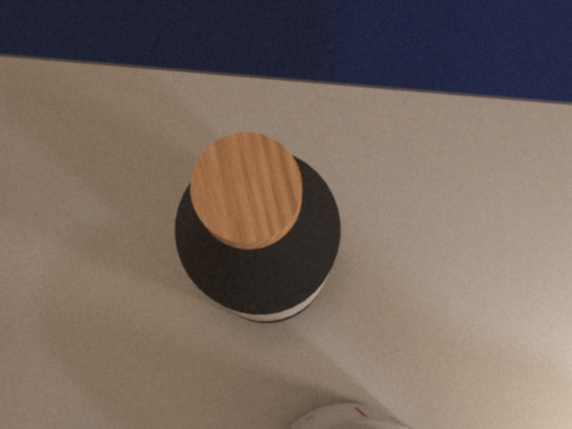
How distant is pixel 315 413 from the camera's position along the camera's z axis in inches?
17.82

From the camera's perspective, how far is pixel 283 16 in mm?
1207

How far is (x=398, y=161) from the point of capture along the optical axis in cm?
50.0

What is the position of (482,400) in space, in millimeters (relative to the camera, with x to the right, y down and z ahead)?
(96, 91, 484)

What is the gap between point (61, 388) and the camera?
0.486m

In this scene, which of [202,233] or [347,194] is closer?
[202,233]

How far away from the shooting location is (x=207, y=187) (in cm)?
26.5

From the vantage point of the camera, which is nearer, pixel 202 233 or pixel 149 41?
pixel 202 233

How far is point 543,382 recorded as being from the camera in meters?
0.485

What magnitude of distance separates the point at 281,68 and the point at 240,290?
0.886 metres

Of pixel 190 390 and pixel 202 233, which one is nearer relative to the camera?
pixel 202 233

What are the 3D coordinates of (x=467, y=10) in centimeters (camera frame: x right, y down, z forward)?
(22.2, -24.9, 120.7)

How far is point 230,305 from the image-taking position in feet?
1.151

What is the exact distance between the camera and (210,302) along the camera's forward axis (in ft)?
1.610

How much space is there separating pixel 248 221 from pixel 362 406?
0.218 meters

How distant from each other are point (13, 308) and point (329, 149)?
17.6cm

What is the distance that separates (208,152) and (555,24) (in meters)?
1.024
